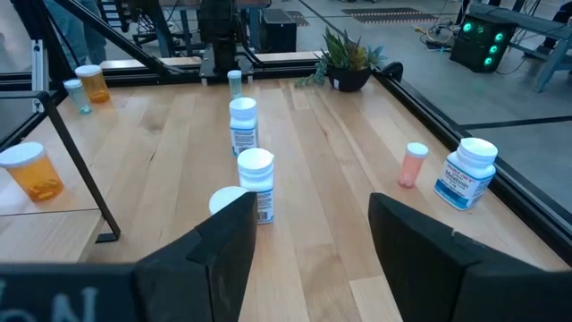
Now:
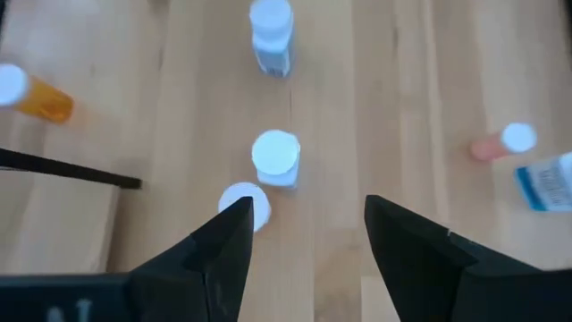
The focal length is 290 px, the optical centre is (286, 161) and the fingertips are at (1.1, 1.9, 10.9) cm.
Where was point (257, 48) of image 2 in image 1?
[233, 127]
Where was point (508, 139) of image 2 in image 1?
[411, 149]
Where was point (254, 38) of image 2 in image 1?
[231, 121]
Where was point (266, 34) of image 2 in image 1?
[241, 116]
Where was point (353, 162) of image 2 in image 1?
[316, 200]
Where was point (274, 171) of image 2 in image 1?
[257, 168]
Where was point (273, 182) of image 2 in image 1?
[257, 183]
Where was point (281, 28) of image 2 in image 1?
[251, 110]
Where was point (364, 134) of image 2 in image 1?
[320, 183]
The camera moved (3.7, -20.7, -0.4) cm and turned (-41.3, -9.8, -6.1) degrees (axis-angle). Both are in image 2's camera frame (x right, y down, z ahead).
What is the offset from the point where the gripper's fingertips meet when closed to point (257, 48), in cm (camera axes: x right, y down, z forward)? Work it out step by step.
In image 1: (233, 127)
Lens distortion: small
With the camera's turn undone = (233, 127) rotated by (41.3, 9.8, 6.1) degrees = (293, -163)
Shift in y = -163 - 48 = -211 px
Pixels from centre = -163 - 161 = -324 px
Depth = (focal length * move down - pixels from centre * move ahead) / shift = (290 * (-20.7) - (-324) * (-0.4)) / (-211) = (-6003 - 129.6) / (-211) = -6132.6 / (-211) = 29.1 cm
Right of the camera = (x - centre x) * depth / focal length = (257 - 286) * 29.1 / 290 = -2.9 cm
Down from the camera = (y - centre y) * depth / focal length = (48 - 161) * 29.1 / 290 = -11.3 cm
From the fingertips = (right, down, depth) - fingertips = (-2.9, -11.3, 29.1) - (1.1, 1.9, 10.9) = (-4.0, -13.2, 18.2) cm
Between the fingers? no
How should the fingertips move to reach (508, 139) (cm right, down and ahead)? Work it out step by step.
In image 1: (411, 149)
Lens distortion: small
With the camera's turn undone = (411, 149) rotated by (41.3, 9.8, 6.1) degrees = (557, -107)
Shift in y = -107 - 139 = -246 px
Pixels from centre = -107 - 161 = -268 px
Depth = (focal length * move down - pixels from centre * move ahead) / shift = (290 * (-20.7) - (-268) * (-0.4)) / (-246) = (-6003 - 107.2) / (-246) = -6110.2 / (-246) = 24.8 cm
Right of the camera ≈ 19.3 cm
Down from the camera ≈ -1.8 cm
From the fingertips = (right, down, depth) - fingertips = (19.3, -1.8, 24.8) - (1.1, 1.9, 10.9) = (18.2, -3.7, 13.9) cm
Between the fingers? no
